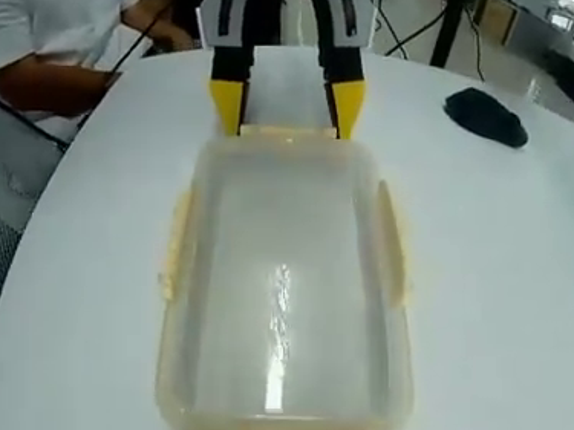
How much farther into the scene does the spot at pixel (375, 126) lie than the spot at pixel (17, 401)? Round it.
6 in
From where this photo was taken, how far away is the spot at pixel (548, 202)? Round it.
10 in
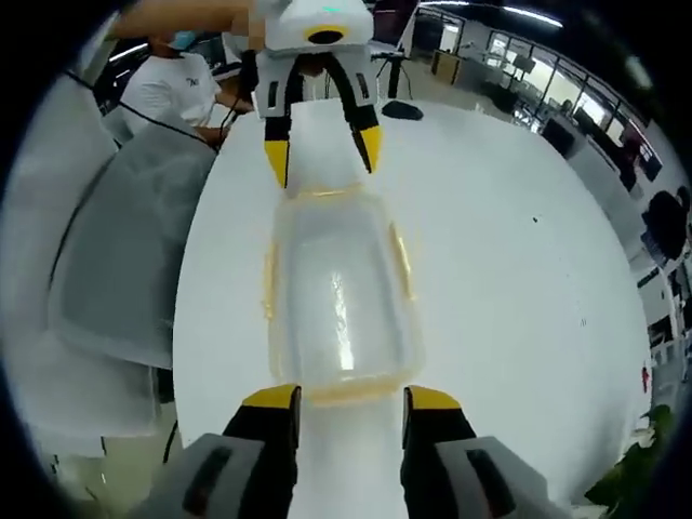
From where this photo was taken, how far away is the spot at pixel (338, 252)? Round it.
11 in
